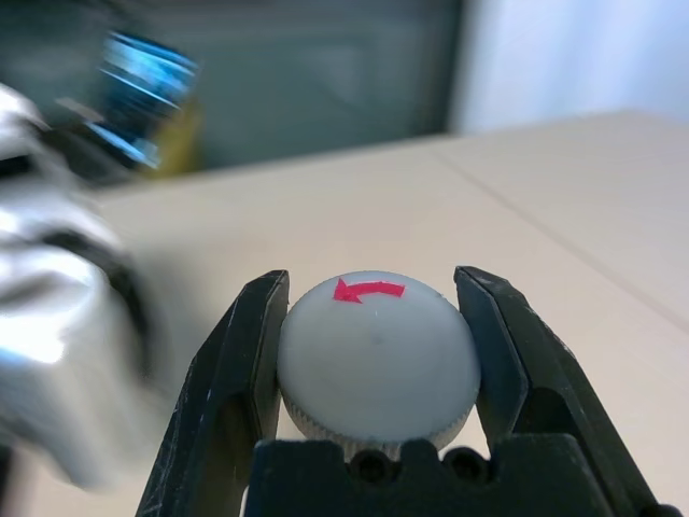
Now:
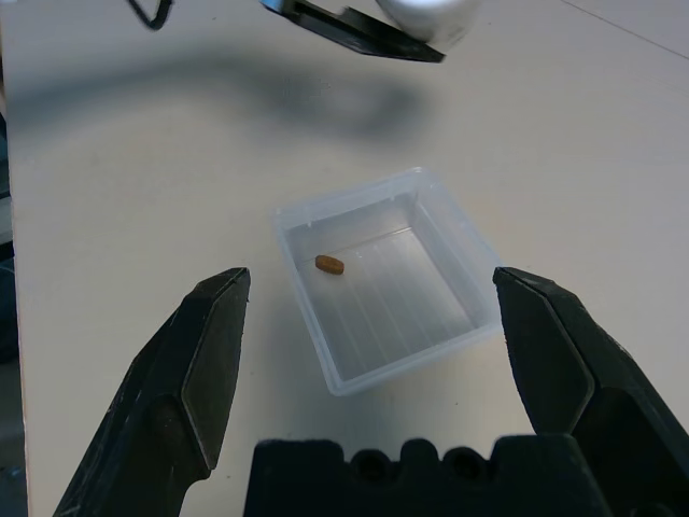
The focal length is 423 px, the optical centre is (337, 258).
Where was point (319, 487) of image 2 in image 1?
on the gripper
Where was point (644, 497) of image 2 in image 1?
on the gripper
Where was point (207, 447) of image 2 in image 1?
on the gripper
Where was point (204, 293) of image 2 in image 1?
on the gripper
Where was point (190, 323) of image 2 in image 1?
on the gripper
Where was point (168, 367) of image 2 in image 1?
on the gripper
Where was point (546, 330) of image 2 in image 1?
on the gripper
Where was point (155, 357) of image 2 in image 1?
on the gripper
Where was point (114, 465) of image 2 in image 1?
on the gripper
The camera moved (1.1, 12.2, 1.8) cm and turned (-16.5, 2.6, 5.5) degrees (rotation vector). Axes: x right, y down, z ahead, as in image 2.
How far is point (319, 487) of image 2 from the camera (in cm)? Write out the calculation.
In image 1: it moves with the camera, so can't triangulate
Depth by eye ≈ 5.7 cm
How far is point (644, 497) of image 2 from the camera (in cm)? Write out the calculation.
In image 1: it moves with the camera, so can't triangulate
Depth by eye ≈ 6.9 cm
